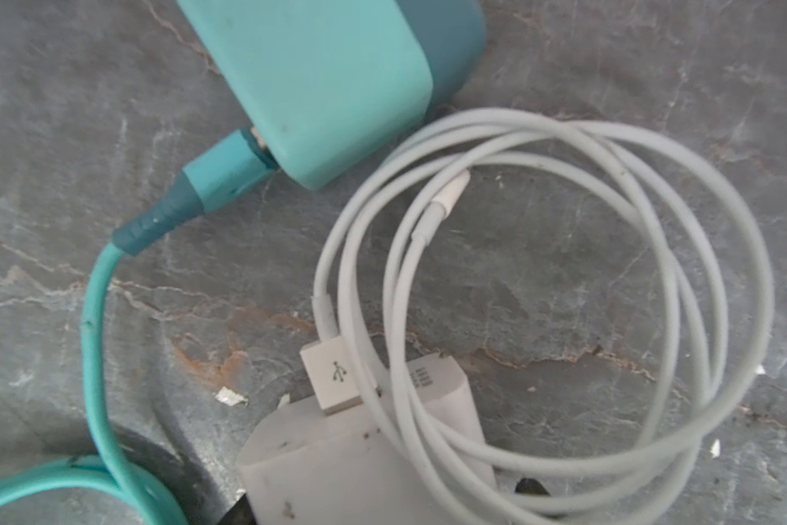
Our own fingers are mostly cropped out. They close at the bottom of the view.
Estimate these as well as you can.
Prompt: Looking at this wrist-camera photo, should the end effector go up or down to be pointed right at the teal block adapter near 323,74? Reply in plain English.
Response: The gripper, to aim squarely at the teal block adapter near 323,74, must move in the image up.

Prompt: Give the horizontal offset in the image from the fingertips to the teal block adapter near 323,74. Measure in centimetres. Reply in plain English.
Response: The horizontal offset in the image from the tool tip to the teal block adapter near 323,74 is 1.3 cm to the left.

Prompt: What is the remaining forward travel for the fingers to reach the teal block adapter near 323,74, in centimetres? Reply in plain English.
Response: The teal block adapter near 323,74 lies ahead of the gripper tips, along the gripper axis, by 1.8 cm.

